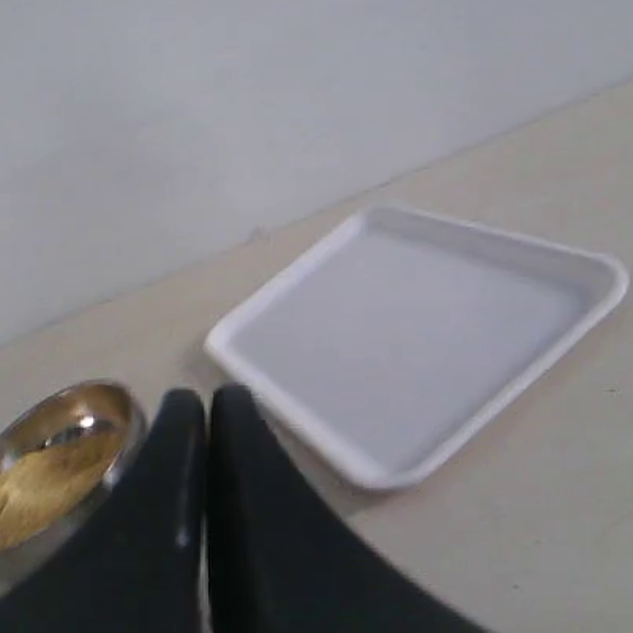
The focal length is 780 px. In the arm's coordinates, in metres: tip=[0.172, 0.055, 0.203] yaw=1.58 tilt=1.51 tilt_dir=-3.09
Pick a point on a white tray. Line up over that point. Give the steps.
White tray: pixel (403, 338)
Where the gripper would land: below the picture
Gap right in the picture ≈ 0.012 m
Gap up in the picture ≈ 0.328 m
Picture right, in the arm's axes = (cos(yaw), sin(yaw)) = (cos(1.58), sin(1.58)) = (-0.009, 1.000)
Picture up, in the arm's axes = (-sin(yaw), cos(yaw)) = (-1.000, -0.009)
Move = gap right × picture right + gap up × picture up = 0.012 × (-0.009, 1.000) + 0.328 × (-1.000, -0.009) = (-0.328, 0.009) m
Goal = tip + move = (0.172, 0.055) + (-0.328, 0.009) = (-0.156, 0.064) m
Length of the move = √((-0.328)² + 0.009²) = 0.328 m
Already lined up (within 0.02 m)? 0.328 ≥ 0.02, so no
